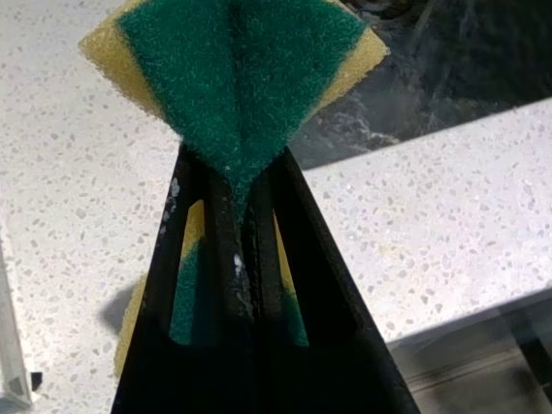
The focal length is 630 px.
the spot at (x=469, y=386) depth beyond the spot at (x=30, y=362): 32.5 inches
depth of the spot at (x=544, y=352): 42.4 inches
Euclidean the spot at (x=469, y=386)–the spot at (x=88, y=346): 37.0 inches
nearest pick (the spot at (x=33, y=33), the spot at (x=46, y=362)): the spot at (x=46, y=362)
